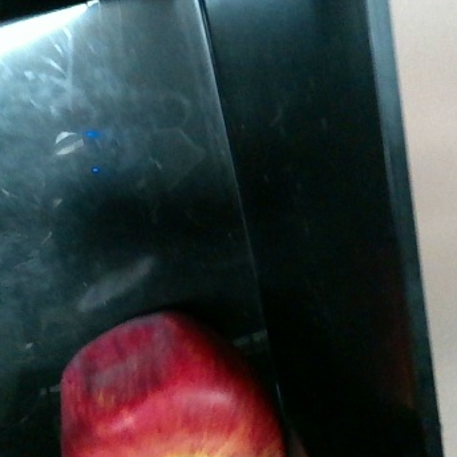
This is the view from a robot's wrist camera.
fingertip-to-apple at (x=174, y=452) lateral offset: Right by 1.1cm.
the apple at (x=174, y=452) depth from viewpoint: 13.9cm.
